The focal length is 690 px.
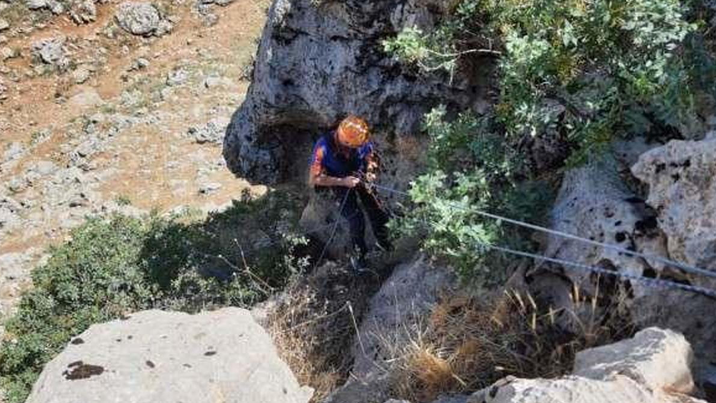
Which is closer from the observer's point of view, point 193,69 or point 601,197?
point 601,197

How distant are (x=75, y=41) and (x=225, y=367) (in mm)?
16871

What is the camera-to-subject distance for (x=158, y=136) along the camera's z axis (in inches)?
655

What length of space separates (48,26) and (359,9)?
12.8 meters

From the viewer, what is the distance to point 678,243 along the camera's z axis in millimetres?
3691

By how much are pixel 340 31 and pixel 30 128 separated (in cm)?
1147

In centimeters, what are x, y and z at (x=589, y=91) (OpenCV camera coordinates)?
(163, -77, 486)

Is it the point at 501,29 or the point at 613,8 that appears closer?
the point at 613,8

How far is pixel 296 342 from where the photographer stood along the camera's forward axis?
256 inches

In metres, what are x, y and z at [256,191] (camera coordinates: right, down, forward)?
(-2.13, -0.22, 14.45)

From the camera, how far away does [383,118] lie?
8.80 meters

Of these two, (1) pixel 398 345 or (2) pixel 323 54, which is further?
(2) pixel 323 54

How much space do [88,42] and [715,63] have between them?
17.3m

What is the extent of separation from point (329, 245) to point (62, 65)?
39.1ft

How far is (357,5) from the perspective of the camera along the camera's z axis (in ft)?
28.1

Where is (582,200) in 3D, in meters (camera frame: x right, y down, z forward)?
(1.51, -0.01, 4.63)

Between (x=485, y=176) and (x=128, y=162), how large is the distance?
1266 cm

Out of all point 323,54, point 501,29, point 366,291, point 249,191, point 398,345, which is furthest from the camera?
point 249,191

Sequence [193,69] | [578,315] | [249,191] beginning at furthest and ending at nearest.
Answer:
[193,69], [249,191], [578,315]

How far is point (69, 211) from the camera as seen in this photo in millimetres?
14959

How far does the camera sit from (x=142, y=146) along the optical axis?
16.5m

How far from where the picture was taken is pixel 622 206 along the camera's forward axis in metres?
4.37

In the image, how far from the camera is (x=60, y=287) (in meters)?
11.0
